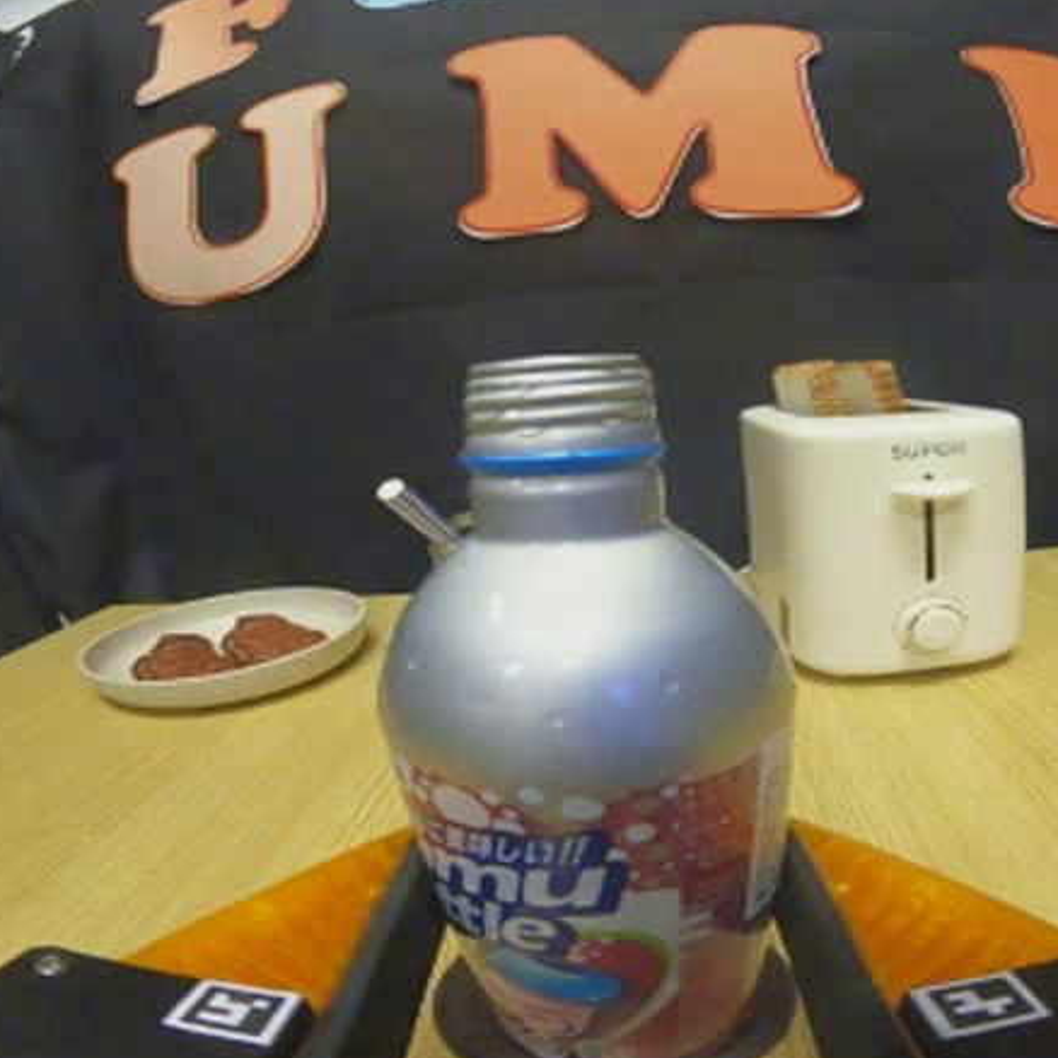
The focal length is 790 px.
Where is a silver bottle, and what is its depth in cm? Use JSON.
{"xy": [590, 687], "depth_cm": 10.1}
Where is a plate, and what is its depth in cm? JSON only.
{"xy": [322, 609], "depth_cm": 58.3}
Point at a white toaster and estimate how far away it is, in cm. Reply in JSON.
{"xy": [880, 489], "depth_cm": 36.8}
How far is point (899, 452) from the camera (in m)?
0.361
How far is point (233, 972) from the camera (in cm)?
8.9
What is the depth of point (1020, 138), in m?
0.576
